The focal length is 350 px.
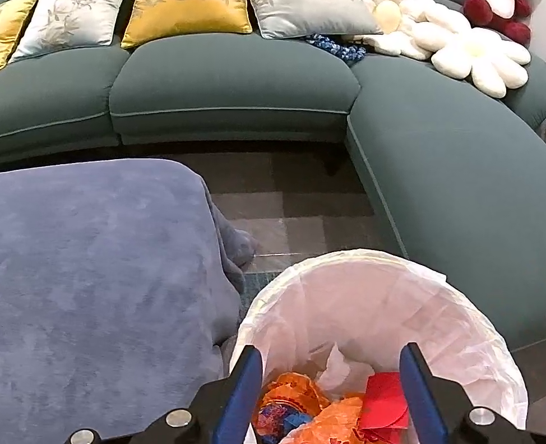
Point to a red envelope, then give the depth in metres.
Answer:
(384, 402), 0.305 metres

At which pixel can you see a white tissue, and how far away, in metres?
(345,374), 0.365 metres

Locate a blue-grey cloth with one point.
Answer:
(20, 301)

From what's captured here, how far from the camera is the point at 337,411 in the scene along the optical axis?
1.000ft

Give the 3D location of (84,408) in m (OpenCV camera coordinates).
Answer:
(-0.183, 0.162, 0.251)

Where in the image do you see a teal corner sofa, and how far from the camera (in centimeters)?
[227, 88], 86.5 centimeters

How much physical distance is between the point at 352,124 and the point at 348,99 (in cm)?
8.3

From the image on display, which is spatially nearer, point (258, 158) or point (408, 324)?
point (408, 324)

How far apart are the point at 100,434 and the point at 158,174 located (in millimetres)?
344

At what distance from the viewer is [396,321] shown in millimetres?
336

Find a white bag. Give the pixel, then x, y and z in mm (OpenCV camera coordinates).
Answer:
(468, 340), at (180, 108, 269)

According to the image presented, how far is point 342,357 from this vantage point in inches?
15.01

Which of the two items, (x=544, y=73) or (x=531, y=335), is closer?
(x=531, y=335)

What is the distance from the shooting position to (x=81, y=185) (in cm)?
44.7

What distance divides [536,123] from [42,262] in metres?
1.497

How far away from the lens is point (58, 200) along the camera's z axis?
1.391ft

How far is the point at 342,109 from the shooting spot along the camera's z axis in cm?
93.1

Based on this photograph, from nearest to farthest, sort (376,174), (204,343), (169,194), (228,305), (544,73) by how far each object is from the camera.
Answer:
(204,343) → (228,305) → (169,194) → (376,174) → (544,73)

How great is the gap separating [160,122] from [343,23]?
2.209ft

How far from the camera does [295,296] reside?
0.280 meters

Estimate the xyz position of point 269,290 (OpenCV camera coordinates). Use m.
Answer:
(-0.003, 0.051, 0.256)

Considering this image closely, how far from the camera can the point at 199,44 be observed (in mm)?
932
